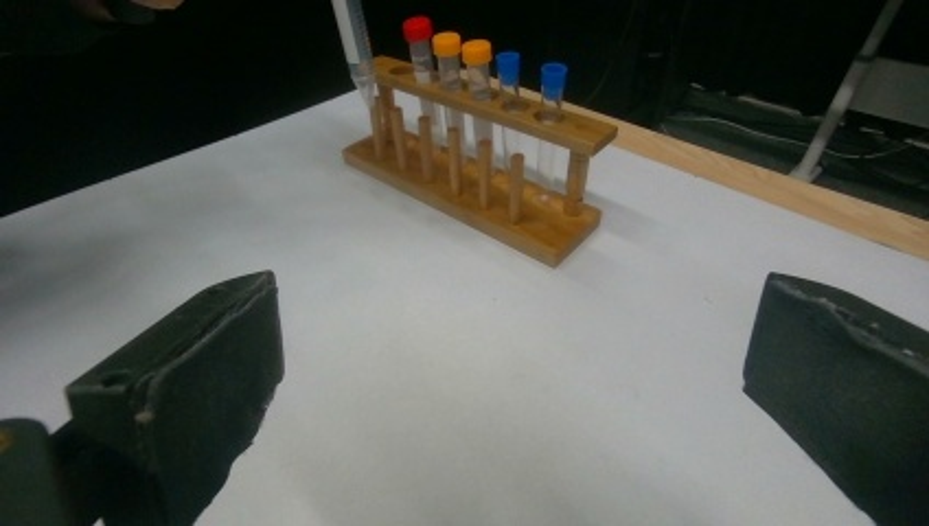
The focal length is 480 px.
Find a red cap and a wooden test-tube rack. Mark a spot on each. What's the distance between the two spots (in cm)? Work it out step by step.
Red cap: pixel (417, 27), depth ≈ 35.9 cm
Wooden test-tube rack: pixel (485, 193), depth ≈ 36.8 cm
Difference across the image ≈ 13.5 cm
Depth difference = 36.8 - 35.9 = 0.9 cm
Total distance = √(difference across the image² + depth difference²) = √(13.5² + 0.9²) = 13.5 cm
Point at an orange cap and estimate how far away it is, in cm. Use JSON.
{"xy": [476, 49], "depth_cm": 33.6}
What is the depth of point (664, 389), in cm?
26.9
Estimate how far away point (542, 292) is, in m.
0.328
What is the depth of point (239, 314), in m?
0.072
